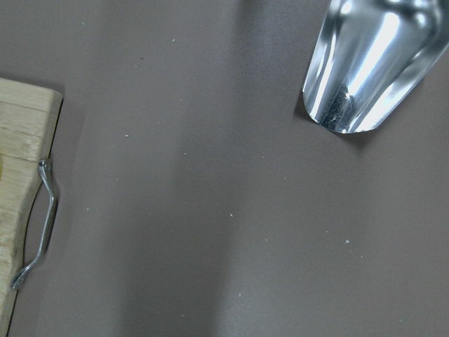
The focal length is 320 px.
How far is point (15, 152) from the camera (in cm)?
28.3
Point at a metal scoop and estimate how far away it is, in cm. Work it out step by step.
Location: (365, 62)
Endpoints: (309, 67), (431, 67)
Size in pixels = 431 - 309 = 122 px
Actual size: about 9.7 cm
Distance from the camera = focal length * actual size / size in pixels = 320 * 9.7 / 122 = 25.4 cm
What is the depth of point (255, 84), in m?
0.293
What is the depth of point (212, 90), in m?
0.295
